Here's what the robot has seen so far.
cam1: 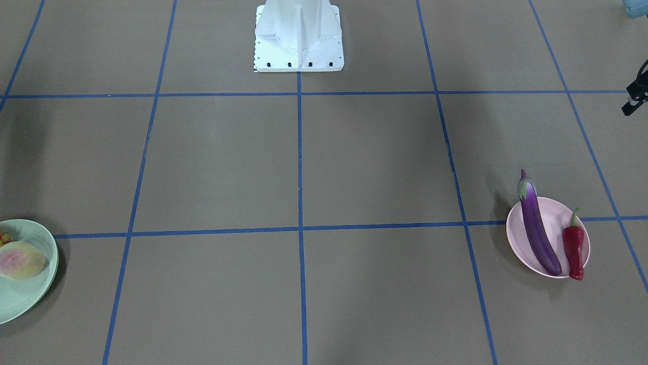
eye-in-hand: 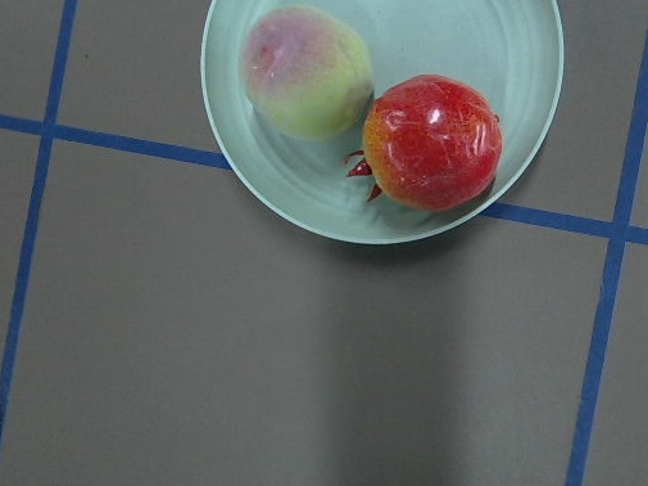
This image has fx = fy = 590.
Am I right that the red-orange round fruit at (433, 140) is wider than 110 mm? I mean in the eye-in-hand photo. No.
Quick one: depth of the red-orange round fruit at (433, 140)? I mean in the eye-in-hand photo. 313 mm.
